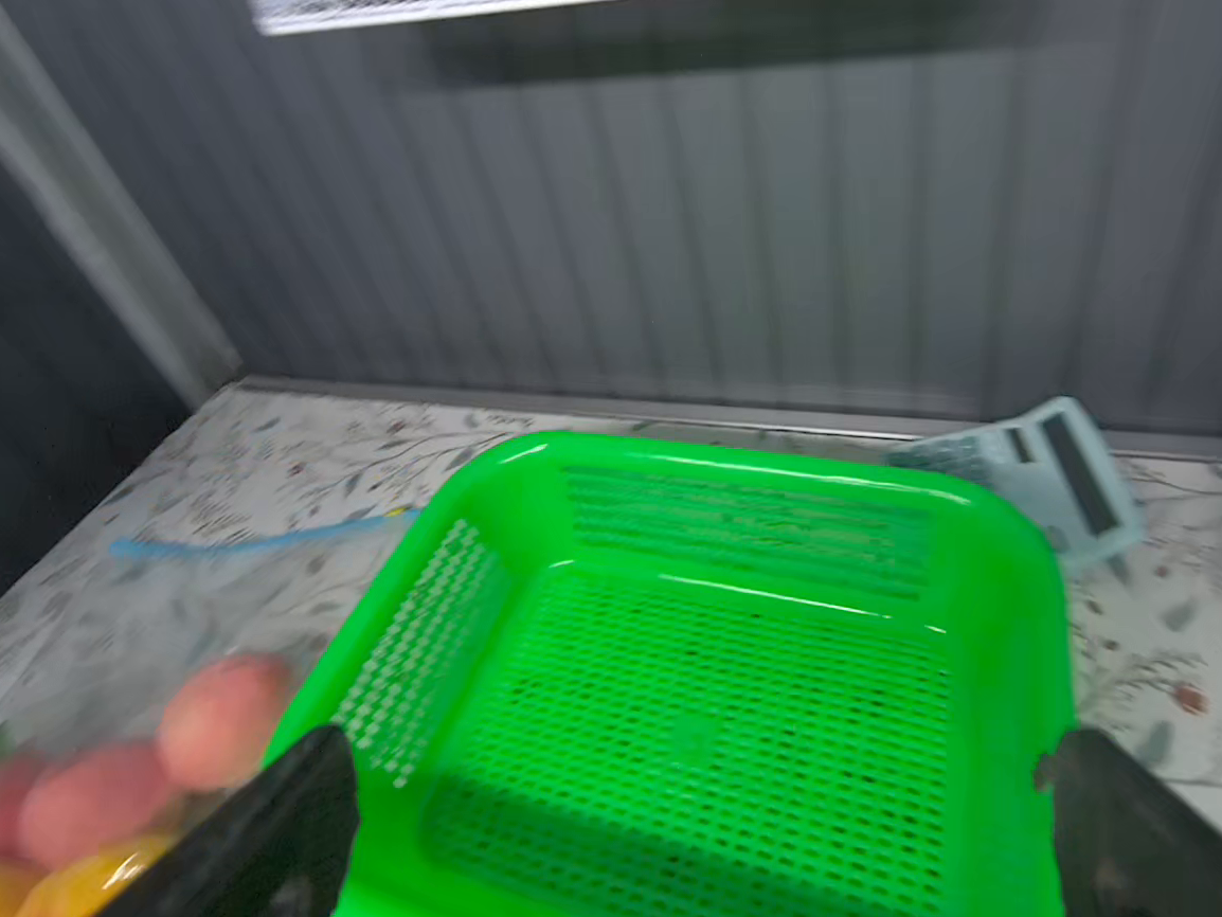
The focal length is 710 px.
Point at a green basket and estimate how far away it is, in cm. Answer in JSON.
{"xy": [689, 679], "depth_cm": 44.7}
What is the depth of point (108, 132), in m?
0.65
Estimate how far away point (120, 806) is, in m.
0.39
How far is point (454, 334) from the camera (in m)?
0.68
